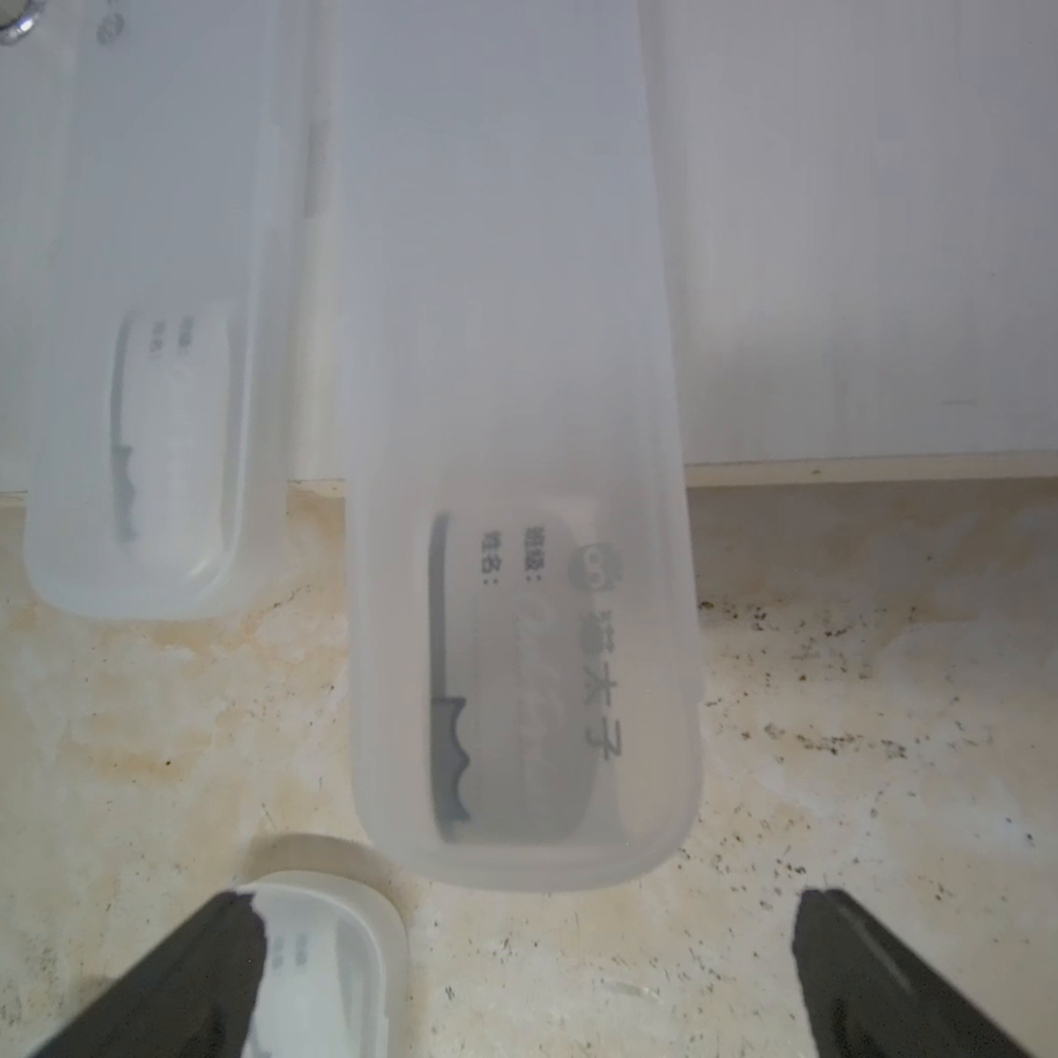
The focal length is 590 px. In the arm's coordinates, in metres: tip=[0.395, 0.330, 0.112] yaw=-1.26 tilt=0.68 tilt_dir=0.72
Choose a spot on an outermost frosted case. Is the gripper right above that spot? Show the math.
Outermost frosted case: at (518, 548)
Spot straight below the gripper: (629, 780)
Gap right in the image ≈ -0.008 m
Gap up in the image ≈ 0.056 m
Image right, in the arm's axes = (cos(yaw), sin(yaw)) = (cos(-1.26), sin(-1.26)) = (0.306, -0.952)
Image up, in the arm's axes = (-sin(yaw), cos(yaw)) = (0.952, 0.306)
Move = gap right × image right + gap up × image up = -0.008 × (0.306, -0.952) + 0.056 × (0.952, 0.306) = (0.051, 0.025) m
New position = tip + move = (0.395, 0.330) + (0.051, 0.025) = (0.446, 0.355) m
Distance to move = √(0.051² + 0.025²) = 0.057 m
Lined up (within 0.02 m)? 0.057 ≥ 0.02, so no
